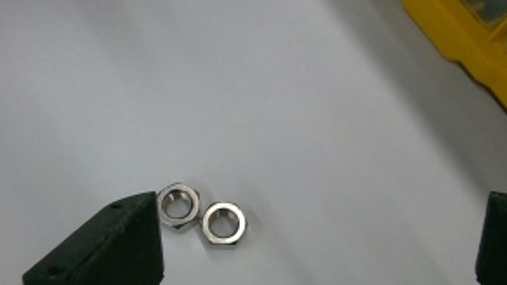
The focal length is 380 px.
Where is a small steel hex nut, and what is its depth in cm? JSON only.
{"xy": [177, 192], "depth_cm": 18.4}
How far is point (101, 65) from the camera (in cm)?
21.1
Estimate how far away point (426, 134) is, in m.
0.226
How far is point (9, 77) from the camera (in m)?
0.201
